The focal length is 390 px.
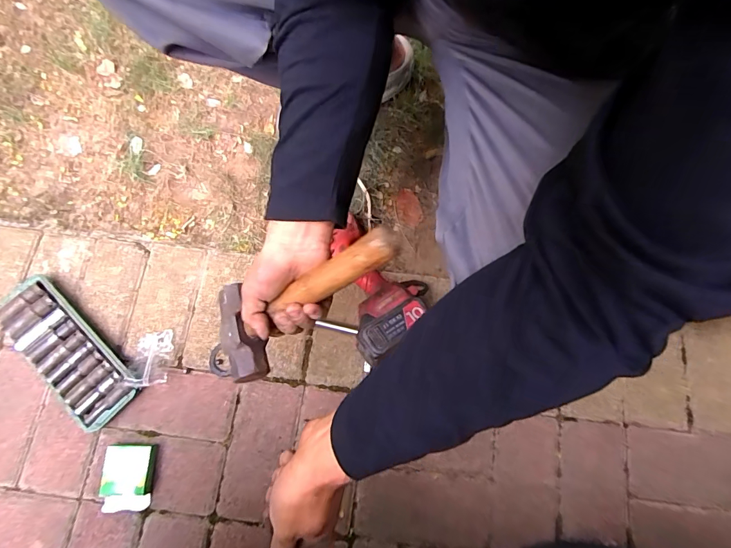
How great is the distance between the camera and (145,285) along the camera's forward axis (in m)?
0.662

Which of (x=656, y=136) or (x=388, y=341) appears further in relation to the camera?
(x=388, y=341)

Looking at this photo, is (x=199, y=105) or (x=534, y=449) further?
(x=199, y=105)

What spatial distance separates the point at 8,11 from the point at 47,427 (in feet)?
2.764

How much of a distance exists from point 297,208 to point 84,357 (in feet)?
1.537

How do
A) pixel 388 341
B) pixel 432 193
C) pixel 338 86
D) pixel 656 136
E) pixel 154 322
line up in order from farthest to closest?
pixel 432 193 → pixel 154 322 → pixel 388 341 → pixel 338 86 → pixel 656 136

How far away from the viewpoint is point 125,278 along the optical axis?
0.657m

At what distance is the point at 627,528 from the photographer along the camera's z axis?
565 millimetres

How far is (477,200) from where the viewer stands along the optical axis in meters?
0.364

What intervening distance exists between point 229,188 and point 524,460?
0.656 m

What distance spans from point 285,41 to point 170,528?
2.116 feet

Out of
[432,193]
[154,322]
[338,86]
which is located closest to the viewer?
[338,86]

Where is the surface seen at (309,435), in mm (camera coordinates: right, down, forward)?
(-51, 145, 352)

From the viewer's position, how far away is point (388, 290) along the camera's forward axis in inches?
22.64

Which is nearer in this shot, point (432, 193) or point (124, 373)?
point (124, 373)

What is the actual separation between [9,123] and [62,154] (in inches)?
4.85

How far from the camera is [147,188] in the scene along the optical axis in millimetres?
711

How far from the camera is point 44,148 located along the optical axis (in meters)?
0.751

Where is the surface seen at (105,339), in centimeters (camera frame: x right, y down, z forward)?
(-41.7, 10.6, 62.8)

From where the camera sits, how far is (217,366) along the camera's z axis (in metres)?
0.616

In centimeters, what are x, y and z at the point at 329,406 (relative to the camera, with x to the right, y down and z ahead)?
(-5.7, 20.6, 60.9)

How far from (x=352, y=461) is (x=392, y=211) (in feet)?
1.574

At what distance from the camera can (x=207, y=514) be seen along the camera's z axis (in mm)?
565
